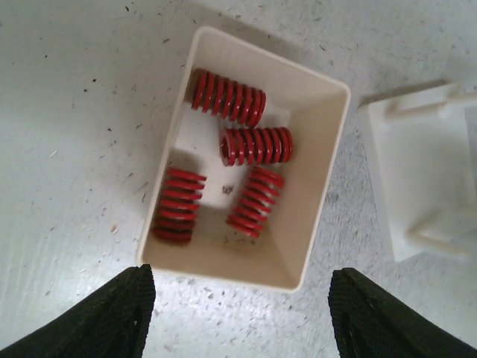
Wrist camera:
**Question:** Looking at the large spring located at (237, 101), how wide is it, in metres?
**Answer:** 0.030 metres.

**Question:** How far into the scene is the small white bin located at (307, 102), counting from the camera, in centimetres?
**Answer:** 22.7 centimetres.

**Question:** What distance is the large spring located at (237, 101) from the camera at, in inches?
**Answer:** 8.4 inches.

